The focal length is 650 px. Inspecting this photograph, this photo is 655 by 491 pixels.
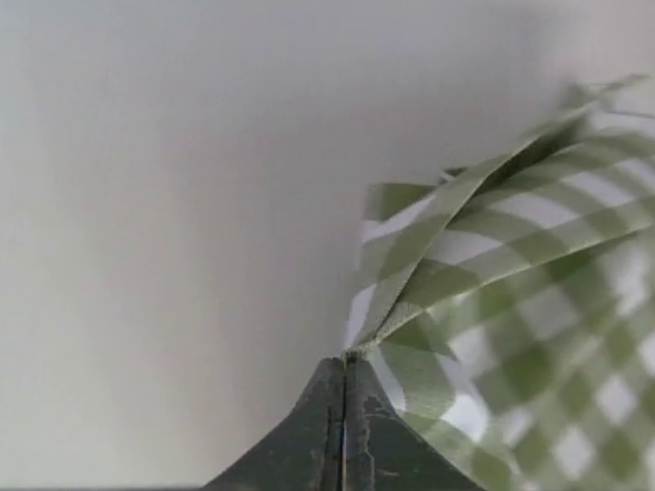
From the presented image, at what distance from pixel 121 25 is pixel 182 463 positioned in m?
0.23

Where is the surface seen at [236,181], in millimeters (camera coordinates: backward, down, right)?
(-362, -35, -50)

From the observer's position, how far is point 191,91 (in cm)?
36.0

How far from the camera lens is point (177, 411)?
346mm

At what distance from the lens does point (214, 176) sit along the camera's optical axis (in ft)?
1.18

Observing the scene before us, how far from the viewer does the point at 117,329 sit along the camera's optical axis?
34.2 centimetres

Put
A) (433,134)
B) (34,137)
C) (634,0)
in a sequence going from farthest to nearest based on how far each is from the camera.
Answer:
(634,0)
(433,134)
(34,137)

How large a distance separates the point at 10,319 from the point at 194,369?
9.5 centimetres

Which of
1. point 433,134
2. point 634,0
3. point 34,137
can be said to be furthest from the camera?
point 634,0

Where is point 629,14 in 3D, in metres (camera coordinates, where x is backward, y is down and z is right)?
(-0.432, -0.153, 0.200)

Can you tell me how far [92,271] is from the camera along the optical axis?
34.1cm

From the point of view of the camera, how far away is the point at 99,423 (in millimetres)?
336

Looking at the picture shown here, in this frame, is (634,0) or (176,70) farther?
(634,0)

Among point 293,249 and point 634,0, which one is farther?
point 634,0

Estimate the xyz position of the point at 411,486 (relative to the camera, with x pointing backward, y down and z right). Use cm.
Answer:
(-7.6, 2.9, 1.0)

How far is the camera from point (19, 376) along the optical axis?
32.9cm

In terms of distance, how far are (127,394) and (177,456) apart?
4.3 cm

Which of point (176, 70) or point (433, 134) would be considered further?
point (433, 134)

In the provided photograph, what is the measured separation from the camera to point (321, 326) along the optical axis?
1.206 feet

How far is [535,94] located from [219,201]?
8.21 inches

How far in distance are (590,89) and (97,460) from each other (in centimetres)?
37.0

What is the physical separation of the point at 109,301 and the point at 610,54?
34.7 cm

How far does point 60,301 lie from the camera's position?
0.34 m
